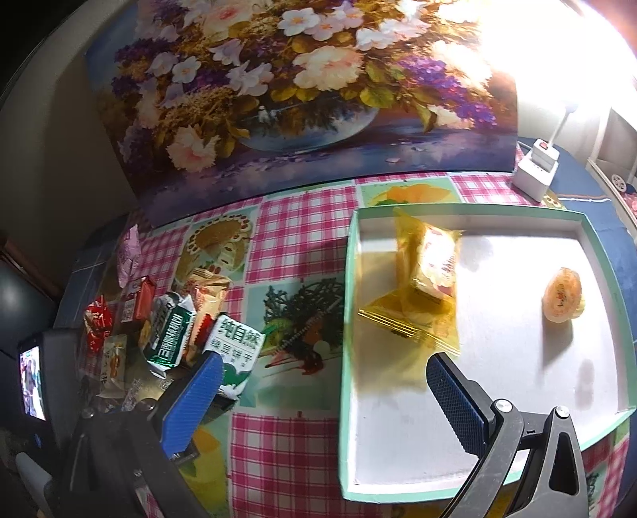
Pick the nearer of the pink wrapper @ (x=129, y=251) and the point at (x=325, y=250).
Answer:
point at (x=325, y=250)
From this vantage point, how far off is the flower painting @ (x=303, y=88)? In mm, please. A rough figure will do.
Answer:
211
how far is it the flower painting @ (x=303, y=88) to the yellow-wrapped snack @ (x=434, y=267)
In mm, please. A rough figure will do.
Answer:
234
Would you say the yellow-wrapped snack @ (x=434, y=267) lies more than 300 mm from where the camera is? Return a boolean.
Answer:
false
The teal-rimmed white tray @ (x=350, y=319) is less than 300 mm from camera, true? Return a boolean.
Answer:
true
